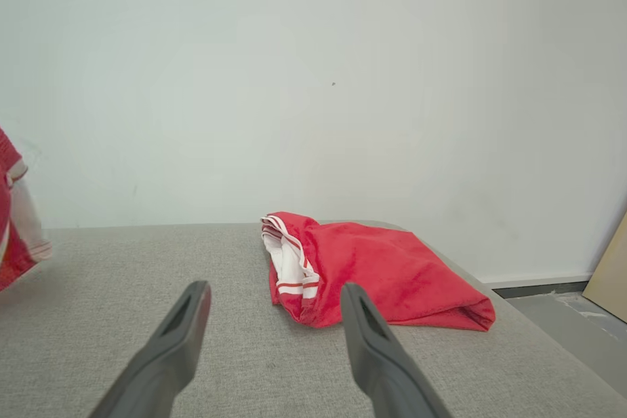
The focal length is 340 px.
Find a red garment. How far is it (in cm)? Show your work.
Pixel: (326, 255)
Edge pixels: (269, 265), (488, 299)
Apparent size = √((488 − 269)² + (299 − 265)²) = 222 px
Real size ≈ 19.8 cm
Depth = focal length × real size / apparent size = 340 × 19.8 / 222 = 30.3 cm
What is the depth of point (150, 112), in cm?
59.1
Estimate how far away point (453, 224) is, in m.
0.81
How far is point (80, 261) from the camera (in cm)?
34.6
